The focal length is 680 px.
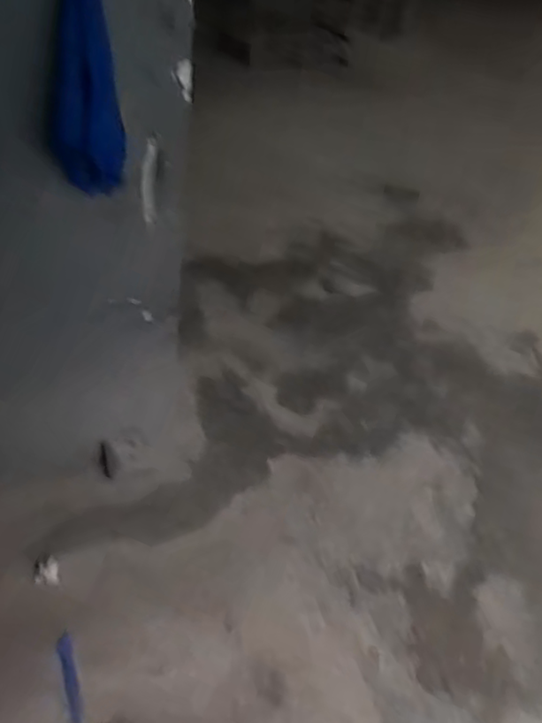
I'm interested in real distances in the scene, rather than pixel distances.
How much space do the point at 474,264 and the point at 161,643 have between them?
1.806 m

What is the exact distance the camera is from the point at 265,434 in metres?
1.954

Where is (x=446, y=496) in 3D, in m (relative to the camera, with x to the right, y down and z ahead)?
(0.495, 0.379, 1.926)

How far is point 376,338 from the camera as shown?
2.376m

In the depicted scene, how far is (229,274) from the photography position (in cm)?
242.1

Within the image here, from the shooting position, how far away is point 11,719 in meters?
1.353

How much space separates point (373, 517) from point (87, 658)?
2.599 ft

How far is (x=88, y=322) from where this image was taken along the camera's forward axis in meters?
1.540

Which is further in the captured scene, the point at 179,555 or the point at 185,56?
the point at 179,555

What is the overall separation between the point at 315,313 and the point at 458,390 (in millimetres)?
563

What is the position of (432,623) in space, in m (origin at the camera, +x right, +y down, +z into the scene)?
(0.386, 0.626, 1.639)

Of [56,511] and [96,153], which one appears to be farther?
[56,511]

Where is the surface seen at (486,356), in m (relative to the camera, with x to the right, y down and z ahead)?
(0.750, -0.017, 2.372)

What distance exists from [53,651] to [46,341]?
665 millimetres

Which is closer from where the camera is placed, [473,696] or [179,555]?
[473,696]

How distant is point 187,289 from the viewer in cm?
232.7

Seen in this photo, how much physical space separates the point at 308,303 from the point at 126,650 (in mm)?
1324

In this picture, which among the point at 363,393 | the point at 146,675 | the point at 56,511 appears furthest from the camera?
the point at 363,393

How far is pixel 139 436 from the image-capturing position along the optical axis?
1790 millimetres

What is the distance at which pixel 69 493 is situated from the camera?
67.35 inches

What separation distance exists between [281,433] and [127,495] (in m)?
0.464

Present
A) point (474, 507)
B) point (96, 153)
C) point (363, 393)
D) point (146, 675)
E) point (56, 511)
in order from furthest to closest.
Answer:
1. point (363, 393)
2. point (474, 507)
3. point (56, 511)
4. point (146, 675)
5. point (96, 153)

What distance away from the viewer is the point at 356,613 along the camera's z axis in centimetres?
162.1
